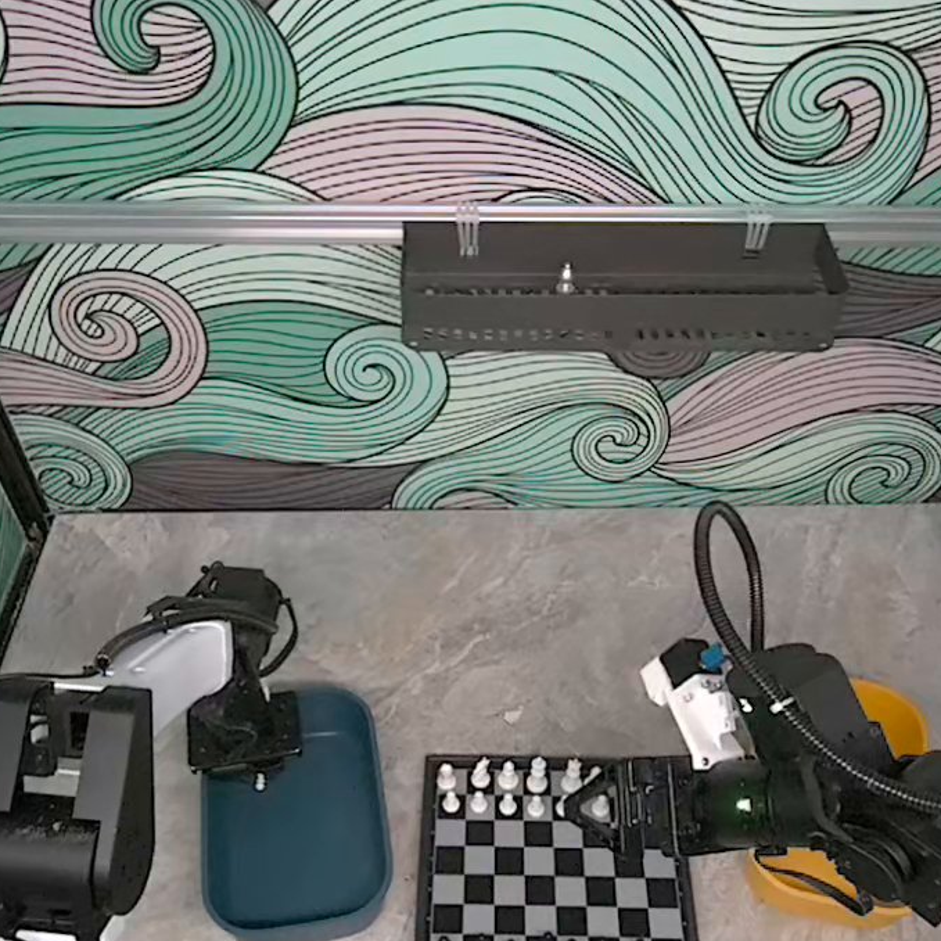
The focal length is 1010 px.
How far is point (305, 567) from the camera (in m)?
1.202
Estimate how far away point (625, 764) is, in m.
0.670
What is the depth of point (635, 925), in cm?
88.7
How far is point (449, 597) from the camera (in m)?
1.169
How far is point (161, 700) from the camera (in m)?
0.643
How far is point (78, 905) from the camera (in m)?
0.545
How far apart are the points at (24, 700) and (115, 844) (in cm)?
9.7
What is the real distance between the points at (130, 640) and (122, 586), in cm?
55.5
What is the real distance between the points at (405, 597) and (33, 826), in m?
0.665
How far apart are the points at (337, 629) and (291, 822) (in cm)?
24.9
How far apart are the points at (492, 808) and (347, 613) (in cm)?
31.4
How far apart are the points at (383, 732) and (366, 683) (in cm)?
6.6
